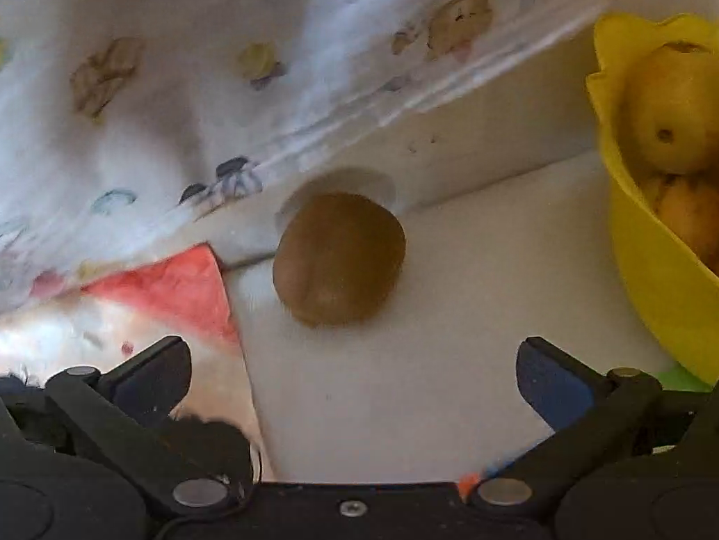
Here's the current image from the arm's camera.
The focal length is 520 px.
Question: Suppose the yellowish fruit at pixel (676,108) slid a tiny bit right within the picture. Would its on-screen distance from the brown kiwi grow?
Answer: yes

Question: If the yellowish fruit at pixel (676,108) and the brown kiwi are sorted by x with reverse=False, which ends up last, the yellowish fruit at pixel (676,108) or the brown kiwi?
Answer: the yellowish fruit

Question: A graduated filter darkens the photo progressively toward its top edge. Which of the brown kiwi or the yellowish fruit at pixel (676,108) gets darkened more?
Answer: the yellowish fruit

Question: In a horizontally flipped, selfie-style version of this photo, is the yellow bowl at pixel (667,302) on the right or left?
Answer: left

